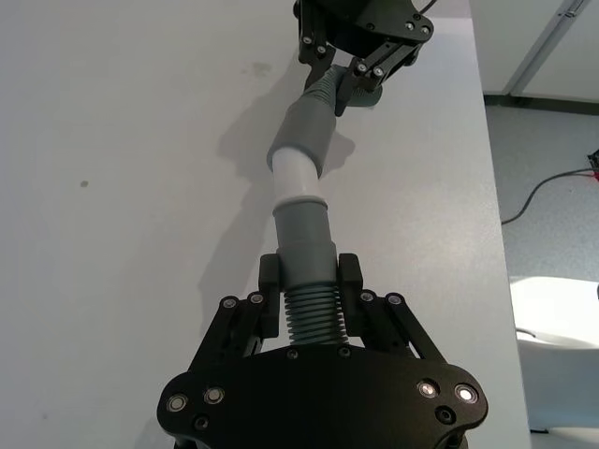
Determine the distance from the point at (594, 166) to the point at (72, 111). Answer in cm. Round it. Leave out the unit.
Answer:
170
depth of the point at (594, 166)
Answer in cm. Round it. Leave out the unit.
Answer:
138
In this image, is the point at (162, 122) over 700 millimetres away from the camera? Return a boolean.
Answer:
False
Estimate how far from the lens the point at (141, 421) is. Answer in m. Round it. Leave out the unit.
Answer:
0.20
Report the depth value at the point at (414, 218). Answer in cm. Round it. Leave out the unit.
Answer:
29
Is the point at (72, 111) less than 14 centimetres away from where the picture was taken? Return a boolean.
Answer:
False
